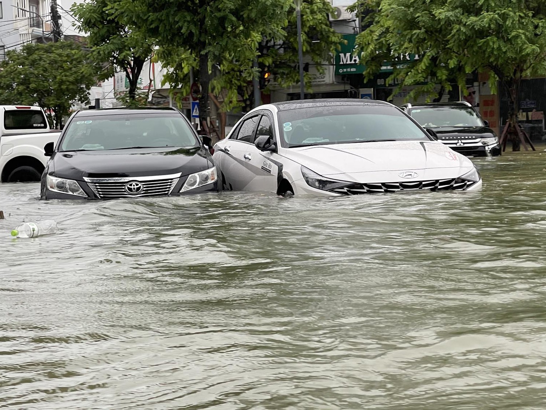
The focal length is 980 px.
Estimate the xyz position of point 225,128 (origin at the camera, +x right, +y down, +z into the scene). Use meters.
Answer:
(-1.87, -3.04, 39.14)

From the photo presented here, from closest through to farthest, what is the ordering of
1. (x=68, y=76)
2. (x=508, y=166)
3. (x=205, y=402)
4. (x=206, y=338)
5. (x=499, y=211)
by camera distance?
(x=205, y=402), (x=206, y=338), (x=499, y=211), (x=508, y=166), (x=68, y=76)

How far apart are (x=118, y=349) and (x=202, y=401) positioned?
79 centimetres

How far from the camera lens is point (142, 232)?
767 cm

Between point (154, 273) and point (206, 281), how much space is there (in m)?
0.47

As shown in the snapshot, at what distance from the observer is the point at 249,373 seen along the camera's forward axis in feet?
10.9

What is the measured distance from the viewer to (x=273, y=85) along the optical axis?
37.8m

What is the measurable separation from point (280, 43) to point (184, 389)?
34680 mm

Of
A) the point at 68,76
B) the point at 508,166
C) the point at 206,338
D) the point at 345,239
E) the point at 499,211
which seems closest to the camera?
the point at 206,338

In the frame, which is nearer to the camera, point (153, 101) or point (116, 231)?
point (116, 231)

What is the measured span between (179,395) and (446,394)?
0.82 m

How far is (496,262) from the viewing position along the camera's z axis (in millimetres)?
5536

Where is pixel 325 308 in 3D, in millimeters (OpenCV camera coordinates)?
(233, 457, 4328)

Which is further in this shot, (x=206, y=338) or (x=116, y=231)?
(x=116, y=231)

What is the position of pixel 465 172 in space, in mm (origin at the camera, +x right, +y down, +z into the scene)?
(1868, -310, 9498)

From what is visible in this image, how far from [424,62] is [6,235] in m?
23.3

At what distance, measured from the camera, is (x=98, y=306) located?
4.61m

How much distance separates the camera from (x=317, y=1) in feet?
118

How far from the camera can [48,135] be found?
56.6ft

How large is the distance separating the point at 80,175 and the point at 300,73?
21788 millimetres

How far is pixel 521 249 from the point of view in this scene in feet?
19.8

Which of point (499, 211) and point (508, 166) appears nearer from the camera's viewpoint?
point (499, 211)

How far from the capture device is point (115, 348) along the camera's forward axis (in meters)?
3.72
